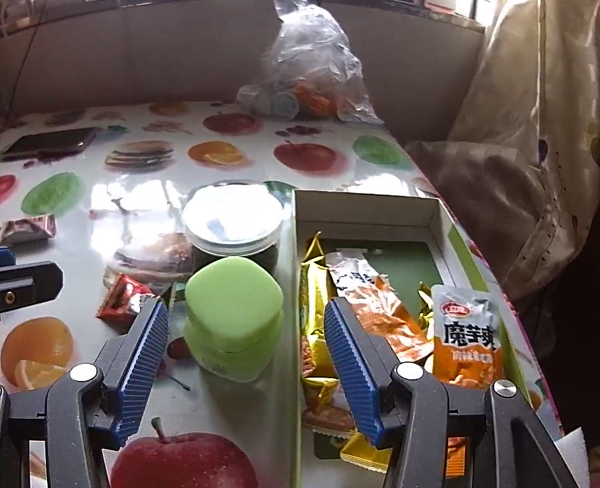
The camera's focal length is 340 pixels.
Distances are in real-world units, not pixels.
Operator: What is the distance between the spot at column 285, row 18 and the spot at column 286, row 383, measured point to point?
Robot: About 0.485 m
Operator: Looking at this photo, what's the depth of the spot at column 70, row 98?
Robot: About 0.536 m
Operator: Give me the range from the camera to the spot at column 197, row 423.
Robot: About 0.176 m
Operator: The spot at column 285, row 18 — depth?
Robot: About 0.436 m
Operator: The spot at column 363, row 476 is how far from the camera?
Robot: About 0.160 m
Operator: How far from the camera would you say the spot at column 488, row 158 is?
Robot: About 0.557 m
Operator: How far is it from the spot at column 488, row 158 over to the spot at column 197, row 423?
Robot: About 0.619 m
